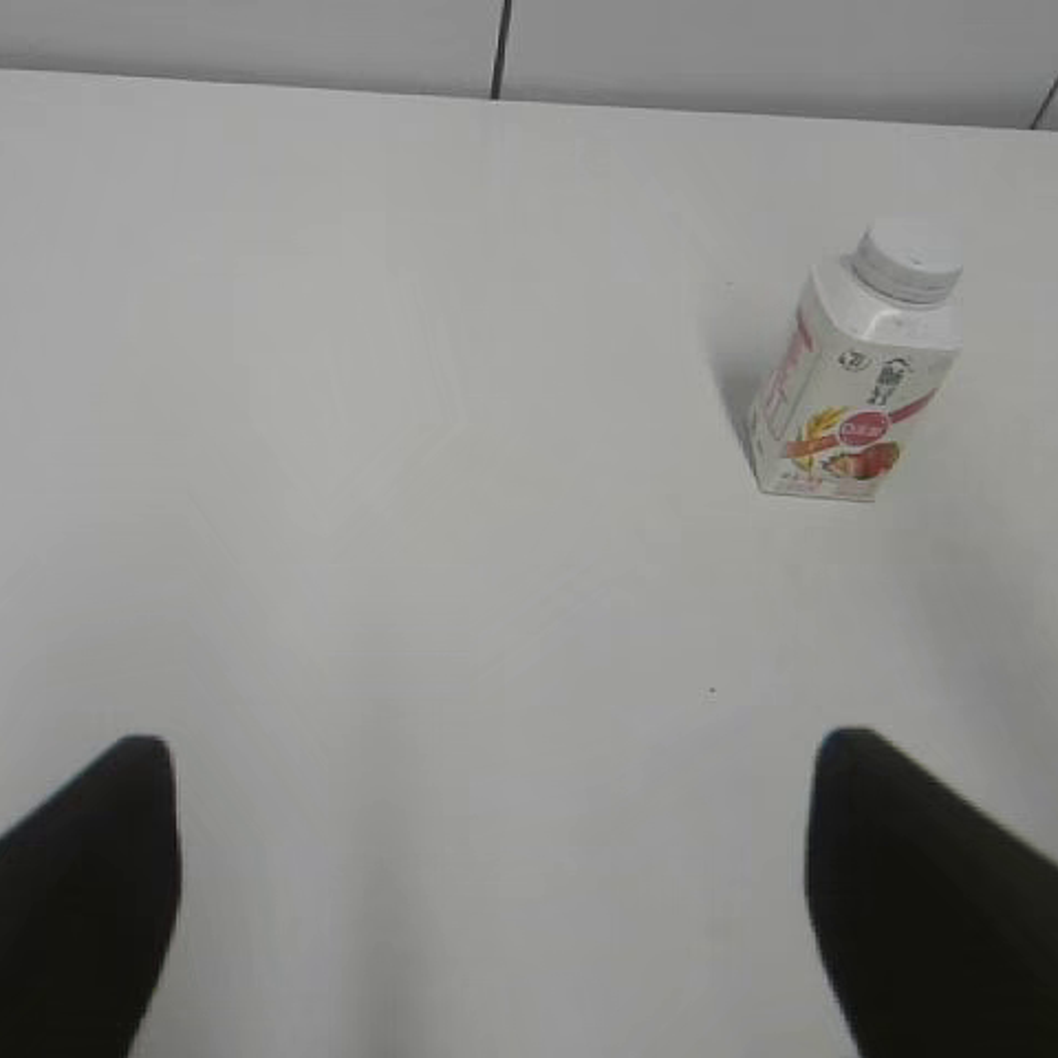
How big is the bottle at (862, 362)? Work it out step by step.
Real size ~ 12.5 cm
Endpoints: (804, 494), (925, 221)
Size in the image = sqrt((925 - 804)**2 + (494 - 221)**2) = 299 px
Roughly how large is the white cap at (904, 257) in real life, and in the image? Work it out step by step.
Real size ~ 3.8 cm
Endpoints: (865, 238), (956, 283)
Size in the image = sqrt((956 - 865)**2 + (283 - 238)**2) = 102 px
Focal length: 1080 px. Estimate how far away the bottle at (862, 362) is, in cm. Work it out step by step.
Depth = focal length * real size / size in the image = 1080 * 12.5 / 299 = 45.2 cm
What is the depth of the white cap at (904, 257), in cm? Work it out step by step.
Depth = focal length * real size / size in the image = 1080 * 3.8 / 102 = 40.2 cm
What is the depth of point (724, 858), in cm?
36.6
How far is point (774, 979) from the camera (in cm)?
34.1
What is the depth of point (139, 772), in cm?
10.7
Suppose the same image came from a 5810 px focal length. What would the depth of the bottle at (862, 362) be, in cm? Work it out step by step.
Depth = focal length * real size / size in the image = 5810 * 12.5 / 299 = 242.9 cm
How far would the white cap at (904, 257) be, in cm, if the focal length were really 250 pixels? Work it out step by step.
Depth = focal length * real size / size in the image = 250 * 3.8 / 102 = 9.3 cm
